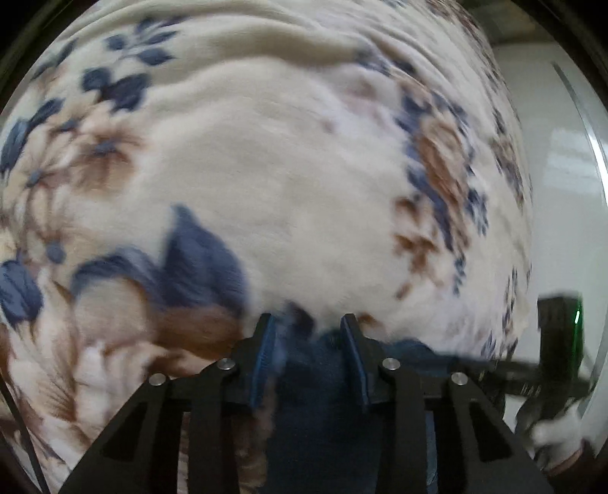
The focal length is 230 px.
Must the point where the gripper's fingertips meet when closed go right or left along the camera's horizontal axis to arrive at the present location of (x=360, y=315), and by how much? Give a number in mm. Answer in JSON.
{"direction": "right", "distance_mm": 32}

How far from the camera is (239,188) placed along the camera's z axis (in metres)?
0.094

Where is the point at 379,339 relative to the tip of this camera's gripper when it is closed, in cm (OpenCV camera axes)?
(4.7, 1.6, 0.2)

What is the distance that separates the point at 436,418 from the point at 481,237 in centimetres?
21.1

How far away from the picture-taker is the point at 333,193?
0.374 ft

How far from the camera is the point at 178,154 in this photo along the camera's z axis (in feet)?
0.266

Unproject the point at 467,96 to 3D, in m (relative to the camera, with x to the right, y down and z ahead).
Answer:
(0.209, -0.207, 0.188)

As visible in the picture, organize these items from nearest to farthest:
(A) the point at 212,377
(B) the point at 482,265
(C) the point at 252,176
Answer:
1. (A) the point at 212,377
2. (C) the point at 252,176
3. (B) the point at 482,265

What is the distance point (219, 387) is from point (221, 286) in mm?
43

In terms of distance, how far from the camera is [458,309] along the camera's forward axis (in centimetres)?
17.5

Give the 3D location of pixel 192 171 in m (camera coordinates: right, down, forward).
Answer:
(-0.047, -0.036, 0.085)

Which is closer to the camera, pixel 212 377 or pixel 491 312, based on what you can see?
pixel 212 377

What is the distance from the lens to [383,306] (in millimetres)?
131

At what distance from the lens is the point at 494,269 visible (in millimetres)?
220

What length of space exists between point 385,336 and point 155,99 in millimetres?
182

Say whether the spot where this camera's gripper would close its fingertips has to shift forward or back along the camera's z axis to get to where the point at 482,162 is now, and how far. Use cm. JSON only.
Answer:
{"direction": "forward", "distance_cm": 6.7}

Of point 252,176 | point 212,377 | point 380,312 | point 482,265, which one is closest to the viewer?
point 212,377

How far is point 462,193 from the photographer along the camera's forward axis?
0.171 m

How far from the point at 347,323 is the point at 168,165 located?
4.21 inches

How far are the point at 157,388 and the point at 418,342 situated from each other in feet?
0.527

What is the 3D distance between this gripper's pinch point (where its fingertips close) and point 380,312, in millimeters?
46

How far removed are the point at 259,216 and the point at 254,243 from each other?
12 millimetres

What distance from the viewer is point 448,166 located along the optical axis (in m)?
0.160

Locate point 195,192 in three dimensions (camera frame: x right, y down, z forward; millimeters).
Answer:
(-45, -27, 86)

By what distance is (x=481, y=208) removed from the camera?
19.3 cm

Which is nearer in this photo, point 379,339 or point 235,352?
point 235,352

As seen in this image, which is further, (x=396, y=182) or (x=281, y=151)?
(x=396, y=182)
